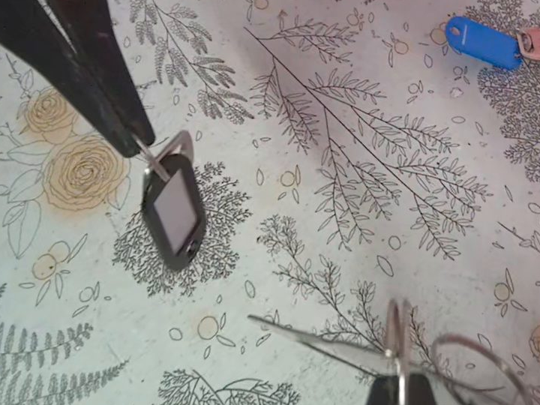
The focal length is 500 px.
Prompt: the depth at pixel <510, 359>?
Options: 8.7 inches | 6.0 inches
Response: 8.7 inches

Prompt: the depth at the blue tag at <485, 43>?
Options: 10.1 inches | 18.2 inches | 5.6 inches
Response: 10.1 inches

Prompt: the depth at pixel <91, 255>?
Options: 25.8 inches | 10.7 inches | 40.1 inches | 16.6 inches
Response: 10.7 inches

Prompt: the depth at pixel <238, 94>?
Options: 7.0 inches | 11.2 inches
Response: 11.2 inches

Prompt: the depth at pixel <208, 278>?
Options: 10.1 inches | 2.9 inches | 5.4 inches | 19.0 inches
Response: 10.1 inches

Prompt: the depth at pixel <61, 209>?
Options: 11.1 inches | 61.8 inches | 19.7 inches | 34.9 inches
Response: 11.1 inches

